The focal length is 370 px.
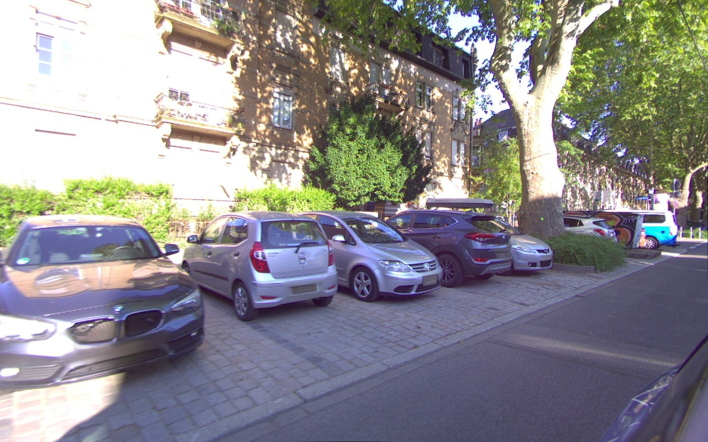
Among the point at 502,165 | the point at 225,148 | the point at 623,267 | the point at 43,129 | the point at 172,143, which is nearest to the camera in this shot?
the point at 623,267

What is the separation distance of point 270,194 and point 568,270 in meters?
10.3

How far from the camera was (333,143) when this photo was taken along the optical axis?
57.3ft

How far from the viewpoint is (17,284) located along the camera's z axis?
312 centimetres

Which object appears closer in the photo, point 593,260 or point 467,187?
point 593,260

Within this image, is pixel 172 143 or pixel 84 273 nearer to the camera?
pixel 84 273

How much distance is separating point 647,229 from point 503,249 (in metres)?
17.0

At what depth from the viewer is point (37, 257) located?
3855mm

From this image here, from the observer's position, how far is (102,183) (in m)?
10.9

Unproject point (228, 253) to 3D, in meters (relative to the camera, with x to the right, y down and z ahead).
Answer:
(-1.86, 0.54, 5.61)

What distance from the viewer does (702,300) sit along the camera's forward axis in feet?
22.4

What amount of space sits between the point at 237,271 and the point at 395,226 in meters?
3.71

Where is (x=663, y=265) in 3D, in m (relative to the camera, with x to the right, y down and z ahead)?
(10.60, 1.56, 12.37)

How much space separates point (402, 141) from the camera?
17893mm

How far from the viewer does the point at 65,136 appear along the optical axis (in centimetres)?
1319

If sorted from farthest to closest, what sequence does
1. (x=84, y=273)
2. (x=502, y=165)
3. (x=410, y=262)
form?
1. (x=502, y=165)
2. (x=410, y=262)
3. (x=84, y=273)

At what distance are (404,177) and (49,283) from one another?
1602 centimetres

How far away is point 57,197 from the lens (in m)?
10.2

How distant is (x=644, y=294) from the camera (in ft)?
24.3

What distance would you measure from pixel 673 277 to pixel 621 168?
2667 inches

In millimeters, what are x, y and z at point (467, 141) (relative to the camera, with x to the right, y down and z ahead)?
(9858, -6077, 30516)

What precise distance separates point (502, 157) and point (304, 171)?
17.6 metres
